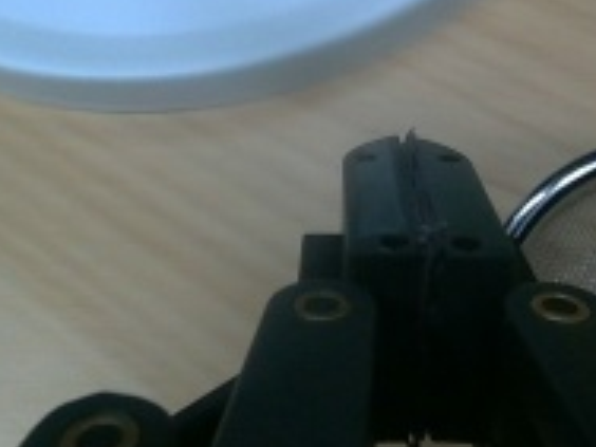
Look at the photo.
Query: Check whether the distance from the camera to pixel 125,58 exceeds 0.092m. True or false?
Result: True.
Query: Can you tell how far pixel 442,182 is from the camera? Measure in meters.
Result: 0.094m.
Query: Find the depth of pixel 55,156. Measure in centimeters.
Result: 15.0cm.
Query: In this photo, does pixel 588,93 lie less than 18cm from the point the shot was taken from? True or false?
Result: True.
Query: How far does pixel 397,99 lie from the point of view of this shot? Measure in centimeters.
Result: 14.8cm.
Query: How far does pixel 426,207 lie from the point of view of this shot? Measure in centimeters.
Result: 8.9cm.
